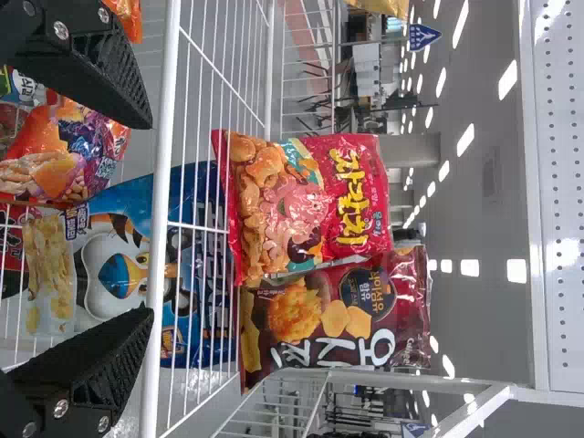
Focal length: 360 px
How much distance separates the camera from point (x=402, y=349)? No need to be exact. As far as I can tell, point (x=402, y=349) is 438 mm from the camera.
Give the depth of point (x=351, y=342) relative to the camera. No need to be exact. The depth of point (x=351, y=342) is 414 mm.
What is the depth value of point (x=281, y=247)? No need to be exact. The distance between the lens and point (x=281, y=247) is 404 mm.
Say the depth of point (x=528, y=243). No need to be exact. Point (x=528, y=243) has a depth from the camera of 435 mm.
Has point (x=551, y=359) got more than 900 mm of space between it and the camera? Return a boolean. False
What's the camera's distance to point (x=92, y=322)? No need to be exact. The z-distance from the camera to point (x=92, y=322) is 436 mm.
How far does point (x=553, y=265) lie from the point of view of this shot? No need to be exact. Point (x=553, y=265) appears at a camera distance of 429 mm.
